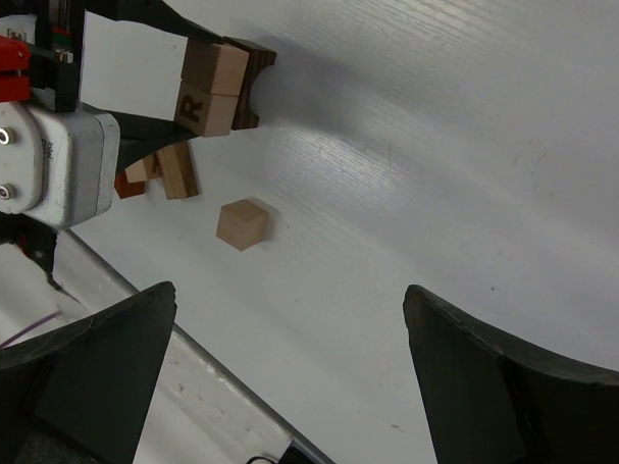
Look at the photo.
[request] What's the distance from the claw tips to the tan cube at (244, 219)?
A. 275 millimeters
B. 186 millimeters
[reply] B
